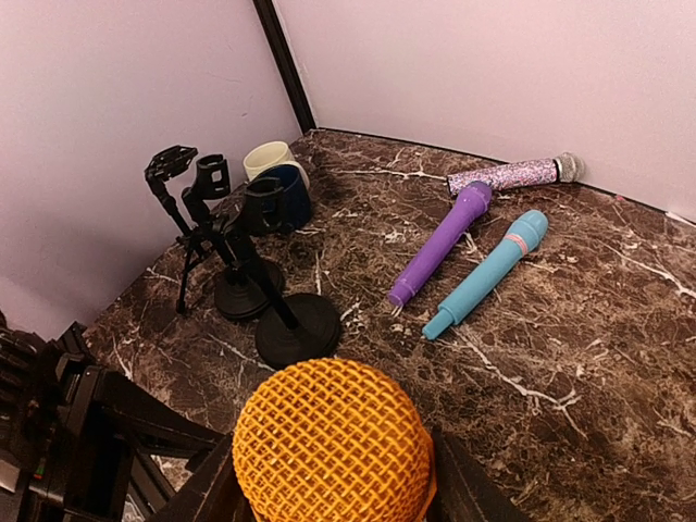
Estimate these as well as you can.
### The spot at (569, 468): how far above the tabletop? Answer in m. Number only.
0.000

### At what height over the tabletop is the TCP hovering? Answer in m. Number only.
0.283

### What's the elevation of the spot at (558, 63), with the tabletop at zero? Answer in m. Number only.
0.190

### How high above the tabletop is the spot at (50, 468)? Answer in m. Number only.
0.284

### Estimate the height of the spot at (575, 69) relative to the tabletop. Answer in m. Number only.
0.186

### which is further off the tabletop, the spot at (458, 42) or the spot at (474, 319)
spot at (458, 42)

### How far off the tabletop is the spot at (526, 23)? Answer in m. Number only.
0.249

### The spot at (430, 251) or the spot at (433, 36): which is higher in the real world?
spot at (433, 36)

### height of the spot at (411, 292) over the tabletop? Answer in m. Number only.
0.019

